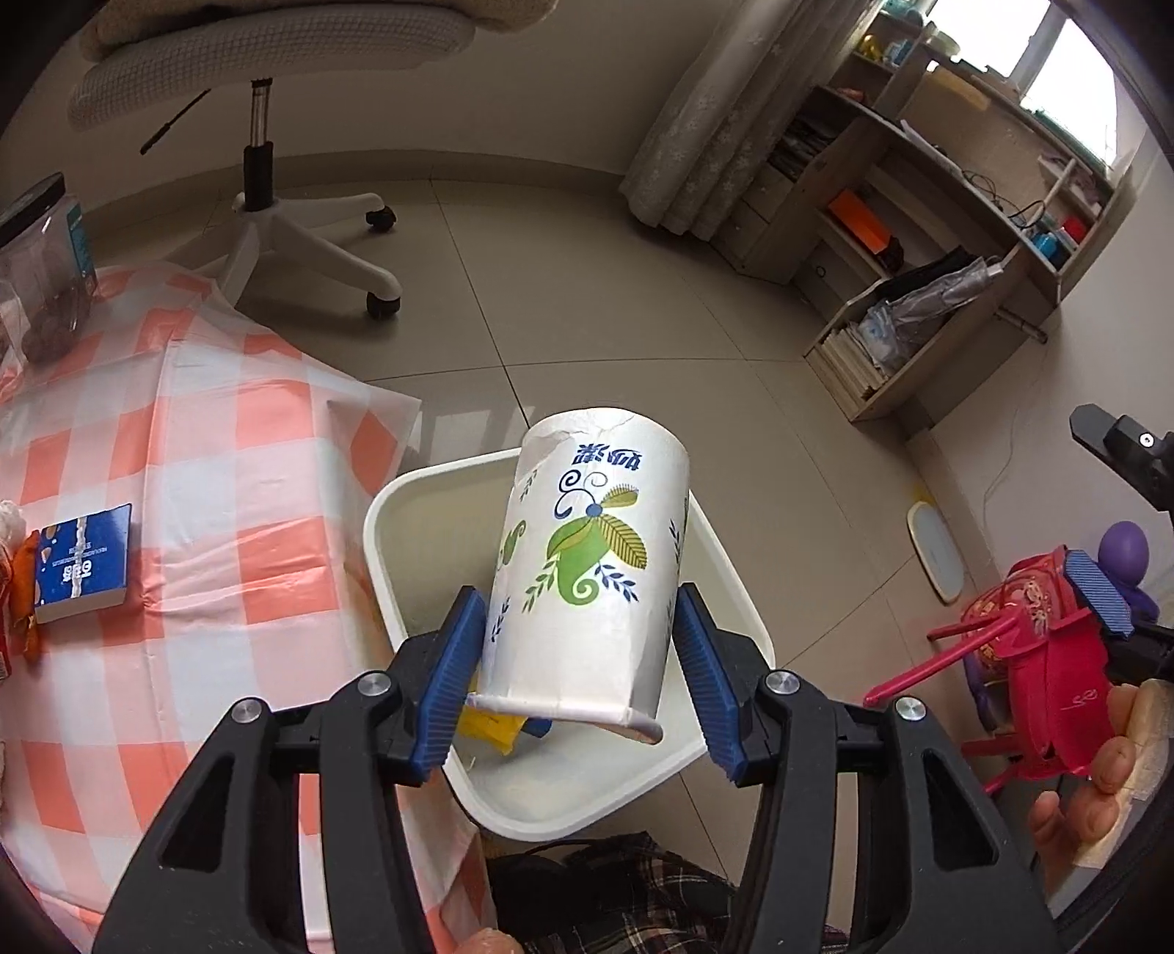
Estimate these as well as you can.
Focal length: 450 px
(1) Hey, how wide's the paper cup near (588, 558) (centimeters)? Digits only.
Solution: 4.7
(2) How far is it from the white square plastic trash bin near (434, 525) over to the paper cup near (588, 558) (centimeters)? Digits only.
Solution: 20.8
(3) Tell me how far into the scene the white square plastic trash bin near (434, 525) sits, measured from the camera. (in centimeters) Digits only.
Solution: 28.8
